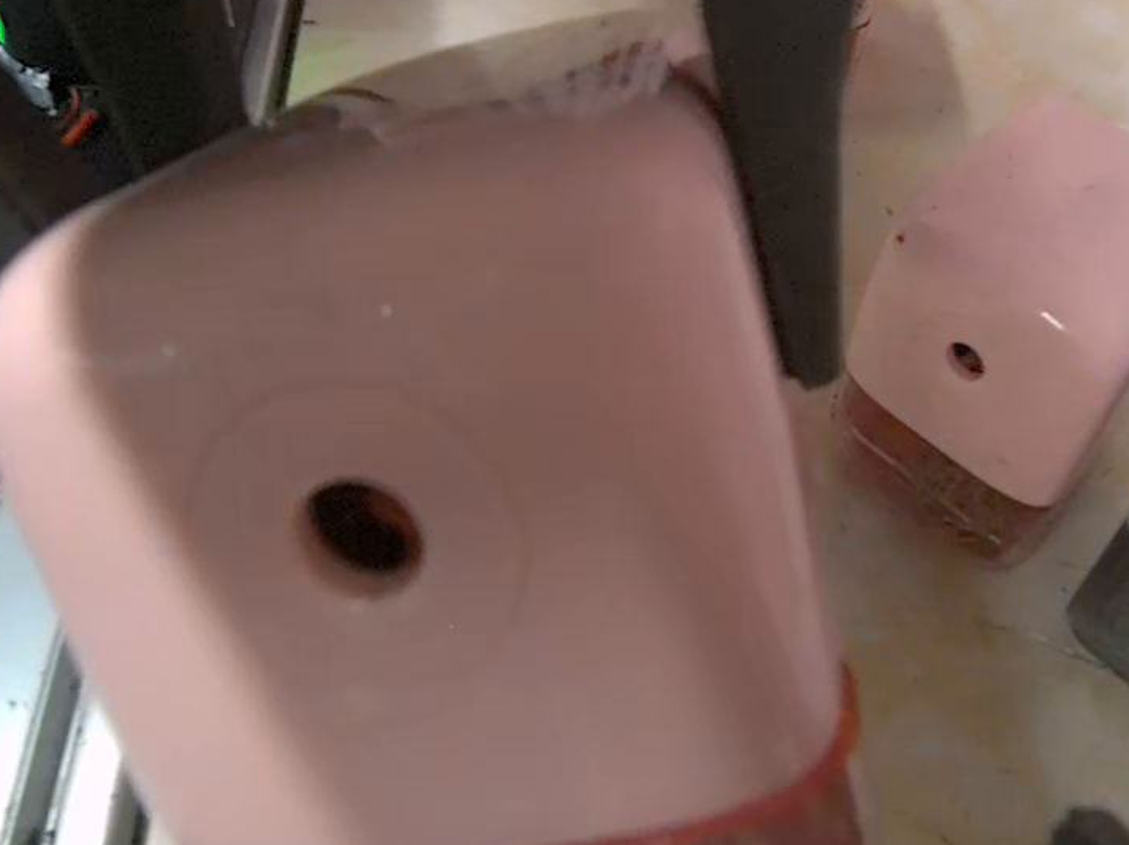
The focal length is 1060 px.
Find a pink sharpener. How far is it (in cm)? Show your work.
Pixel: (1044, 261)
Edge pixels: (890, 242), (1127, 388)
Apparent span = sqrt((1127 - 890)^2 + (388 - 242)^2) = 278 px
Actual span ≈ 5.2 cm
Depth = focal length * actual span / apparent span = 1060 * 5.2 / 278 = 19.8 cm
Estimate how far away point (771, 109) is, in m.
0.08
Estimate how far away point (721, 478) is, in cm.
6.9
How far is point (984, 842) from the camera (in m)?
0.21
